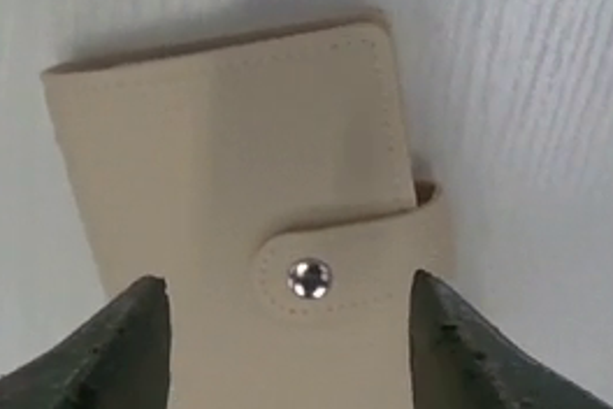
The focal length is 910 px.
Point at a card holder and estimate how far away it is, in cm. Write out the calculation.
Position in the image: (238, 168)
Edges: (101, 276), (449, 219)
Apparent span = √((449 − 101)² + (276 − 219)²) = 353 px
Physical span ≈ 8.3 cm
Distance = focal length × physical span / apparent span = 910 × 8.3 / 353 = 21.4 cm
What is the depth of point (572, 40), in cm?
20.0
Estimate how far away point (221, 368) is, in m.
0.224
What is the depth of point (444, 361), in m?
0.117
